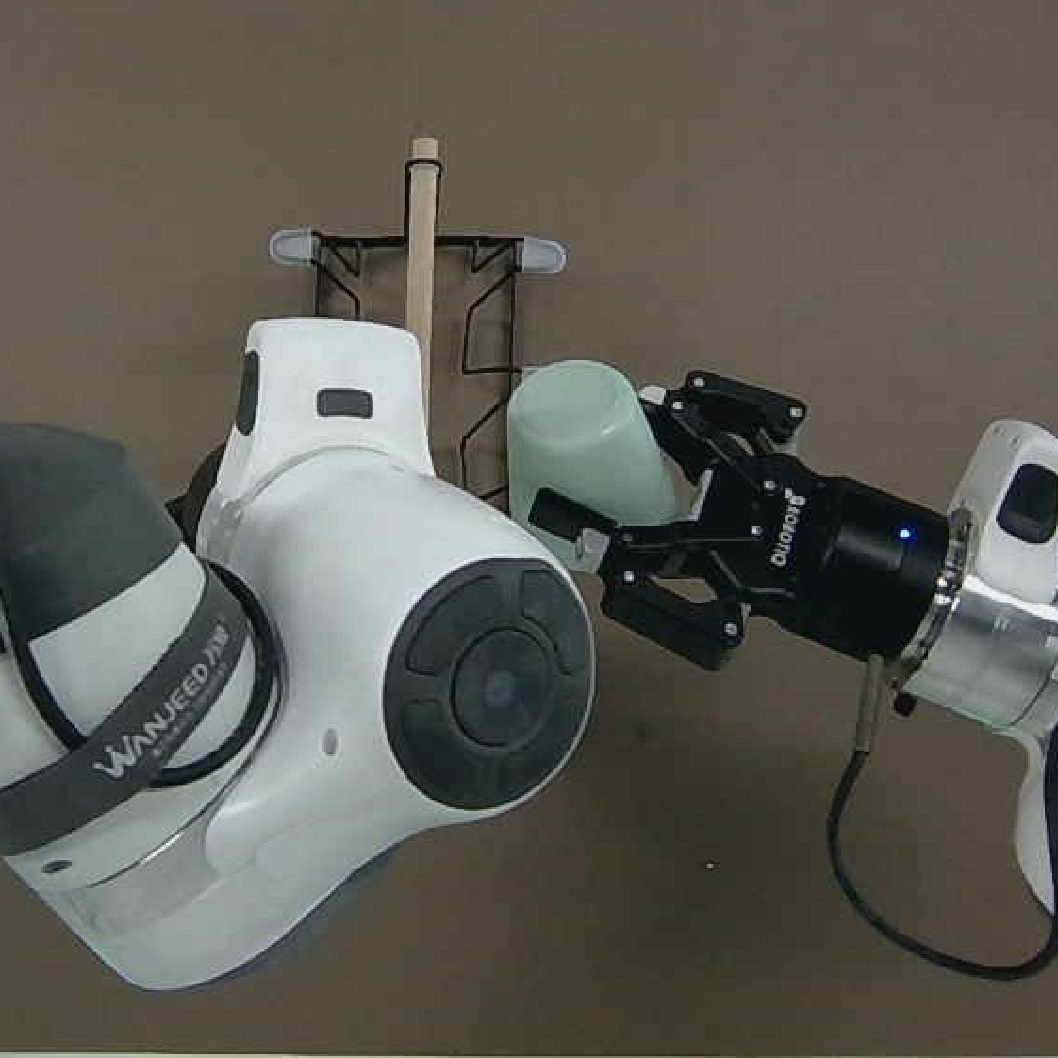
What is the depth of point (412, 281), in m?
0.683
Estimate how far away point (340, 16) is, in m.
0.889
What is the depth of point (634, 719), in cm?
83.8
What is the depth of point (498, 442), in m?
0.853
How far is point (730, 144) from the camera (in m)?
0.879
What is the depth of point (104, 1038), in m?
0.812
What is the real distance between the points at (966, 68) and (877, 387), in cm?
23.1
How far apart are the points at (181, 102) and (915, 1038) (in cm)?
77.1
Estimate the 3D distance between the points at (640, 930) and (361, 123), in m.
0.558
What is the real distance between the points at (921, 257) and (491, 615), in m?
0.647
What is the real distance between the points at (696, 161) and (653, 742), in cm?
38.8
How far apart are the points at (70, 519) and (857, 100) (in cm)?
71.3
